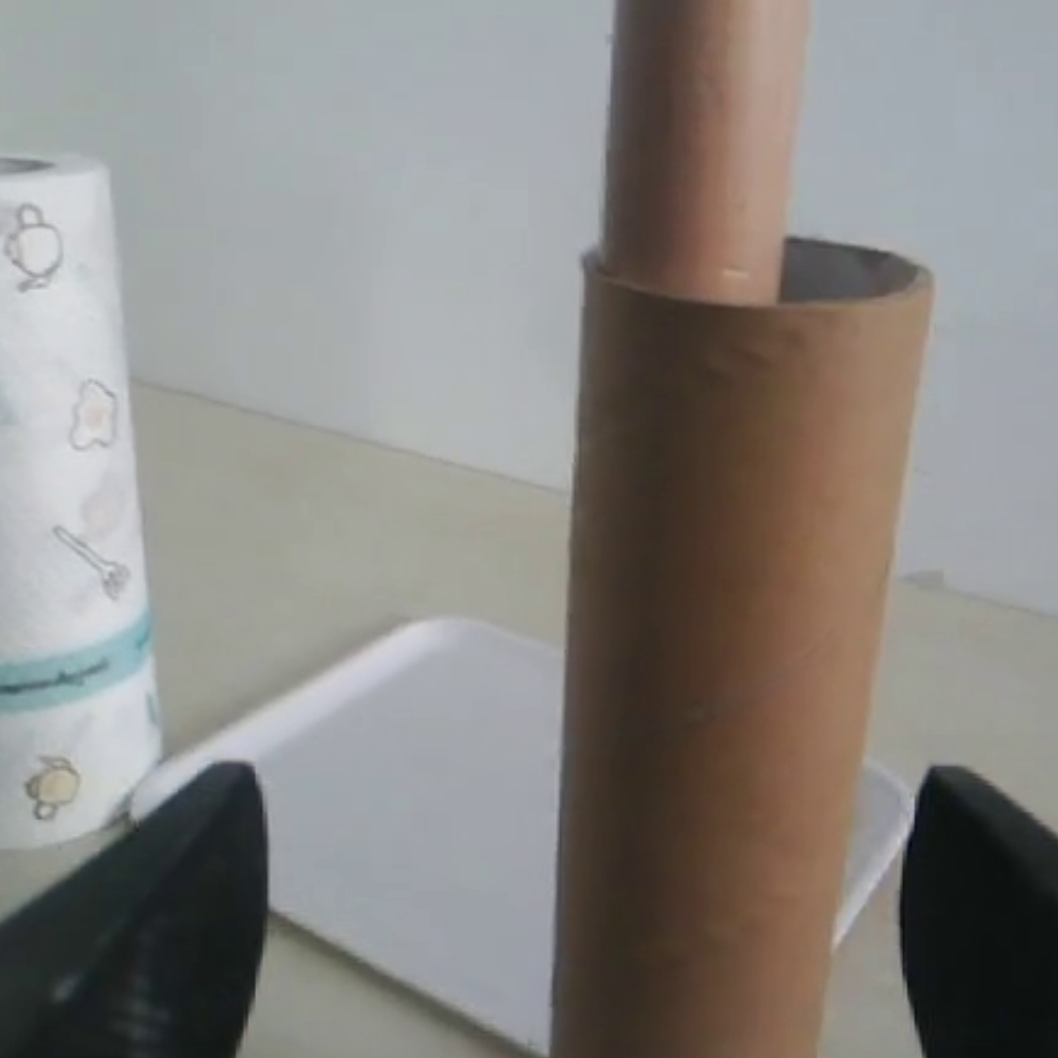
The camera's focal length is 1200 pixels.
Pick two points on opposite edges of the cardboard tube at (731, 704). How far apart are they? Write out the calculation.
Actual span ~ 4.6 cm
Edges: (567, 695), (866, 712)
Apparent span = sqrt((866 - 567)**2 + (712 - 695)**2) = 299 px
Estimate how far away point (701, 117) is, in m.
0.150
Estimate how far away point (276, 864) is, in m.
0.438
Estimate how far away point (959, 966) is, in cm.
10.8
